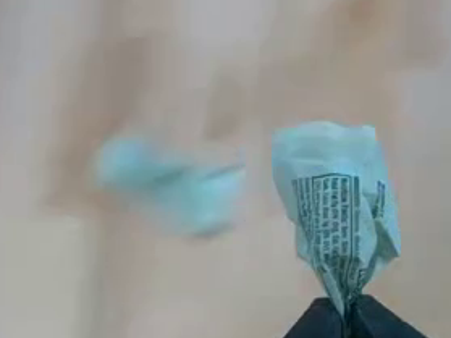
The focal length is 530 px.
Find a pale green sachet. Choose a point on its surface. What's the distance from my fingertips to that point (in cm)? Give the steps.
Where the fingertips would meet: pixel (349, 322), depth ≈ 11.0 cm
Pale green sachet: pixel (332, 181), depth ≈ 10.8 cm
Ahead = object depth − fingertip depth = 10.8 − 11.0 = -0.2 cm
Right of the fingertips ≈ -0.4 cm
Down from the fingertips ≈ -2.9 cm
Distance = √(ahead² + right² + down²) = √((-0.2)² + (-0.4)² + (-2.9)²) = 2.9 cm
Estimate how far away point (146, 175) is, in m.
0.233
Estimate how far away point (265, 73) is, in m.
0.251
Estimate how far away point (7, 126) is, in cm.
23.2
